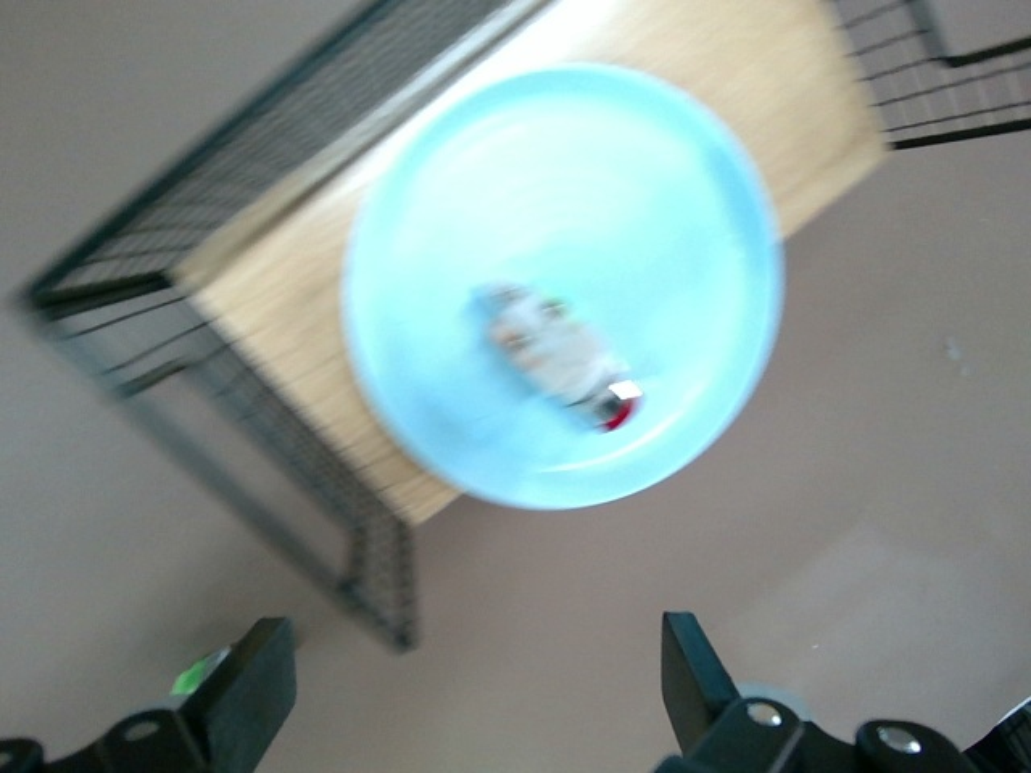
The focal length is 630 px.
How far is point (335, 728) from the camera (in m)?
0.505
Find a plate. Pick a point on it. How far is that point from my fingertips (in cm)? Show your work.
Where the fingertips would meet: at (481, 629), depth ≈ 16.4 cm
Plate: at (582, 184), depth ≈ 26.8 cm
Forward = object depth - fingertip depth = 26.8 - 16.4 = 10.4 cm
Right of the fingertips ≈ 3.7 cm
Down from the fingertips ≈ -15.2 cm
Distance = sqrt(forward^2 + right^2 + down^2) = sqrt(10.4^2 + 3.7^2 + (-15.2)^2) = 18.8 cm
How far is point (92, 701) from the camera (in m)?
0.459
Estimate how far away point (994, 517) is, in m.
0.578
